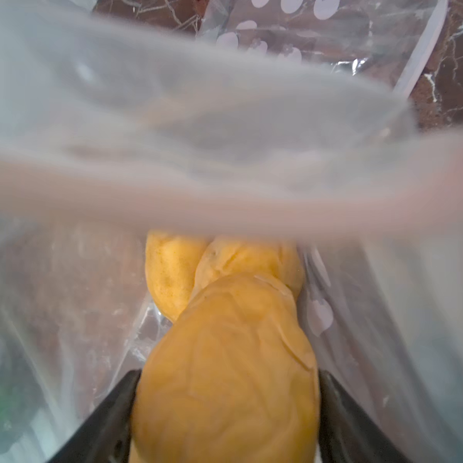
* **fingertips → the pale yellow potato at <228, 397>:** 30 millimetres
